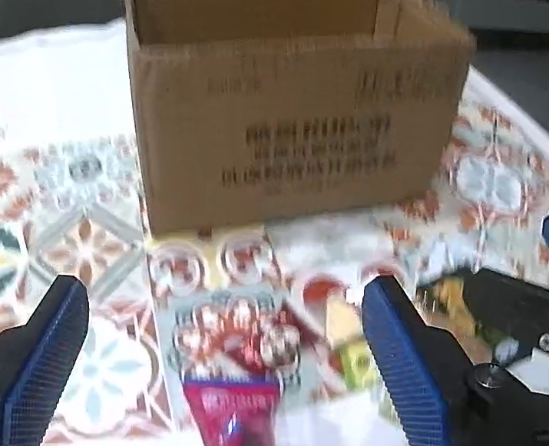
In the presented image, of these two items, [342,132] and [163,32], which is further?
[163,32]

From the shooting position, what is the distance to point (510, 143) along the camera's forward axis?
18.63 inches

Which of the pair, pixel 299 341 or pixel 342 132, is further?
pixel 342 132

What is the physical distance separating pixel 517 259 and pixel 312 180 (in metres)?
0.189

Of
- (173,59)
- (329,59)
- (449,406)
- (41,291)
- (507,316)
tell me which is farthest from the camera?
(41,291)

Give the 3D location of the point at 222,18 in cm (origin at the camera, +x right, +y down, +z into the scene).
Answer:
(-4.2, -17.2, 37.1)

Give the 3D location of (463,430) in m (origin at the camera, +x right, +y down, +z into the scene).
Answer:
(0.033, 0.037, 0.073)

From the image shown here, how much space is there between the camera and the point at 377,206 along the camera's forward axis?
15.03 inches

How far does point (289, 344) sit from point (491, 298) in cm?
15.8

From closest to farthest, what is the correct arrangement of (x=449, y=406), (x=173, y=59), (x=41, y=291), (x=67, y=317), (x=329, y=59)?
(x=449, y=406)
(x=67, y=317)
(x=173, y=59)
(x=329, y=59)
(x=41, y=291)

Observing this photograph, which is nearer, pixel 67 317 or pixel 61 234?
pixel 67 317

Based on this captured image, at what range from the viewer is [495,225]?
1.258 feet

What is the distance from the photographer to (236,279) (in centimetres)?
32.7

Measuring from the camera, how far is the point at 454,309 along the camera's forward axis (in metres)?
0.300

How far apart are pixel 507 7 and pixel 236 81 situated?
8.245ft

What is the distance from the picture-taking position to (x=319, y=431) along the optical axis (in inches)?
10.05

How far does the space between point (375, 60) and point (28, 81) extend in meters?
0.430

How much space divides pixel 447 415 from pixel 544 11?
114.88 inches

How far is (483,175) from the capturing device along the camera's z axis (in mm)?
430

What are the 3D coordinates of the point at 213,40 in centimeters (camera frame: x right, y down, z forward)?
(-5.1, -15.7, 38.4)

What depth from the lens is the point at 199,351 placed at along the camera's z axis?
0.285 meters

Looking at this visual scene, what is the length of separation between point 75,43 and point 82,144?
0.806 feet

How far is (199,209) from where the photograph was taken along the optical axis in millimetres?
331
